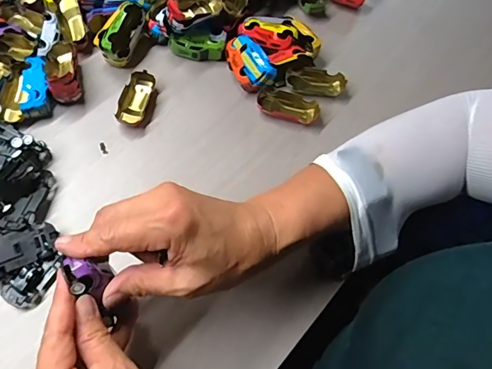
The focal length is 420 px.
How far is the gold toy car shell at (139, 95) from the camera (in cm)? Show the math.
Edge pixels: (146, 71), (128, 126)
Physical size ≈ 6.2 cm
Size in the image = √((146 - 128)² + (126 - 71)²) = 58 px
Depth = focal length × physical size / size in the image = 420 × 6.2 / 58 = 44.9 cm
